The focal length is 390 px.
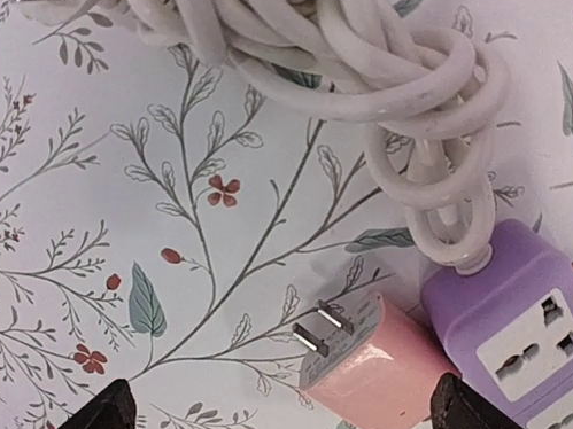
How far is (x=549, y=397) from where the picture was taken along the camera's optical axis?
0.366 feet

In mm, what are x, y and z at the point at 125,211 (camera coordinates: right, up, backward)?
(-60, 1, -140)

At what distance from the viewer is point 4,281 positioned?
15.7cm

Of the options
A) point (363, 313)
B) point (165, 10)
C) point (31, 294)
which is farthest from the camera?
point (31, 294)

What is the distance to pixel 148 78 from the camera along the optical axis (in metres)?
0.126

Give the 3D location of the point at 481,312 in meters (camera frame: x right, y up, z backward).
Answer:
(0.058, -0.029, -0.104)

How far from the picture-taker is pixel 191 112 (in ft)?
0.419

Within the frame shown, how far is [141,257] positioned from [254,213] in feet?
0.159

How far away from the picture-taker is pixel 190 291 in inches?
5.73

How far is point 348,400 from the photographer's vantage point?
12.0 cm

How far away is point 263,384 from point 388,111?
4.84 inches

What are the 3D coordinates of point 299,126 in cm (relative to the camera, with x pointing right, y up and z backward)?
(0.4, 2.9, -12.6)

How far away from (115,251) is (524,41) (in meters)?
0.171

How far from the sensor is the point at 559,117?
11.5 cm

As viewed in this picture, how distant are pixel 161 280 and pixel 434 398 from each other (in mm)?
106

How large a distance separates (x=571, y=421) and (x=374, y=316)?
0.101 meters

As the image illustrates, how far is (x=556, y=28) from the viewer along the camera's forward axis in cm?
10.7

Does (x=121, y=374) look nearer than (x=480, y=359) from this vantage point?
No

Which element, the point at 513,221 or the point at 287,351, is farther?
the point at 287,351

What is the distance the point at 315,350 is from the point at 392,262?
0.043 meters

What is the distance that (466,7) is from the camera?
0.109 meters

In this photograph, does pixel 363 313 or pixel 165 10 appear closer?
pixel 165 10

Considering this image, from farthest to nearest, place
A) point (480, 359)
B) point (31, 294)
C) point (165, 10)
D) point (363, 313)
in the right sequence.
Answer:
point (31, 294) > point (363, 313) > point (480, 359) > point (165, 10)
